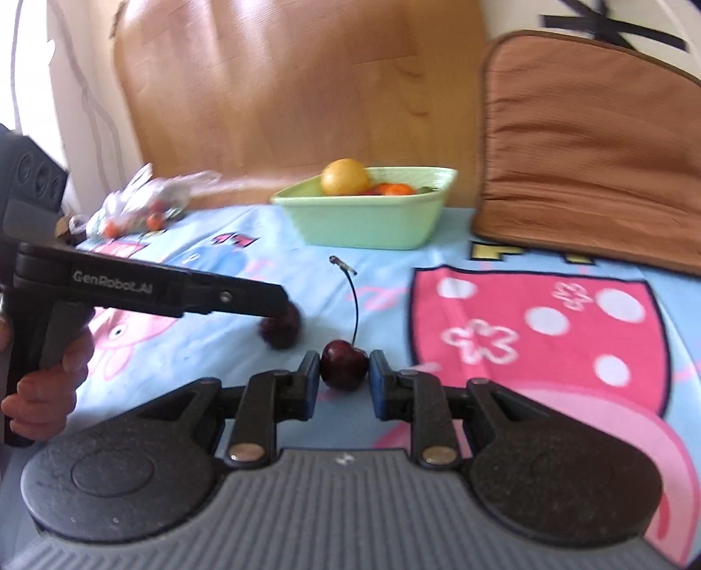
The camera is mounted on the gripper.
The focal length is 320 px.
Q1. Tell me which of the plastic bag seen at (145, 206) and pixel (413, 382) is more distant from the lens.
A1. plastic bag seen at (145, 206)

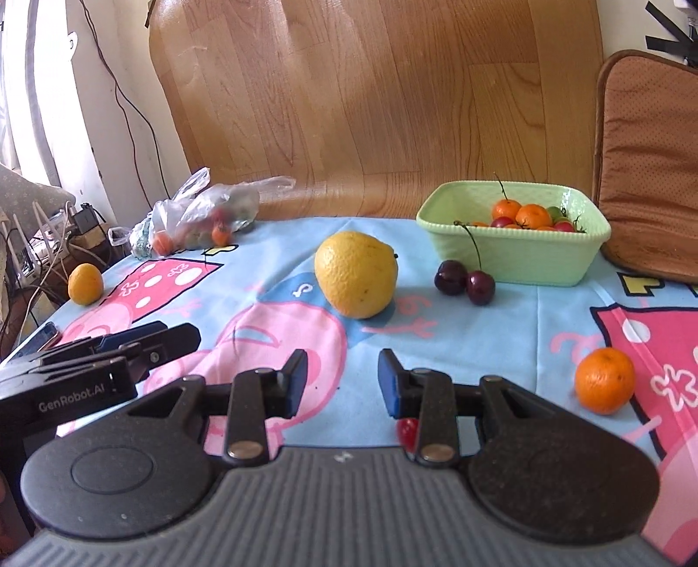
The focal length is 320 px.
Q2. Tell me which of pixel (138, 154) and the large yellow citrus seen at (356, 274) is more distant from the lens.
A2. pixel (138, 154)

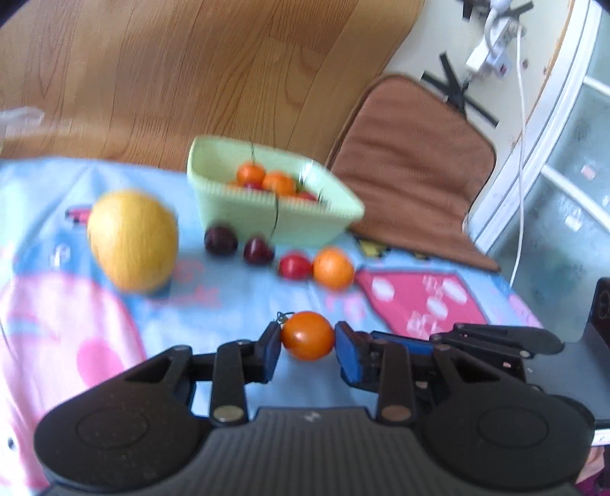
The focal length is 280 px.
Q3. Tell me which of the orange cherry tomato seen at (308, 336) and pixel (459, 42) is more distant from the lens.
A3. pixel (459, 42)

